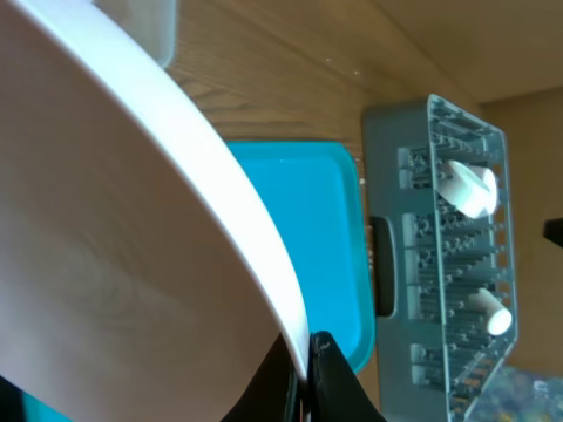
How far away from the viewer does point (434, 126) sit?
A: 65.6 cm
B: 138.2 cm
Answer: A: 65.6 cm
whether point (399, 97) is farther from the viewer than point (504, 84)
A: Yes
B: No
Answer: B: No
Estimate how far point (521, 333) lies from point (540, 360) in the physical scene.
A: 14.8 cm
B: 7.9 cm
Answer: B: 7.9 cm
Need the farther of point (540, 360) and point (264, 128) from the camera.
A: point (264, 128)
B: point (540, 360)
Answer: B: point (540, 360)
Out of point (287, 63) and point (521, 333), which is closer in?
A: point (287, 63)
B: point (521, 333)
Answer: A: point (287, 63)
distance point (264, 128) and point (287, 63)
A: 16.8 cm
B: 9.6 cm
C: 29.4 cm
Answer: B: 9.6 cm
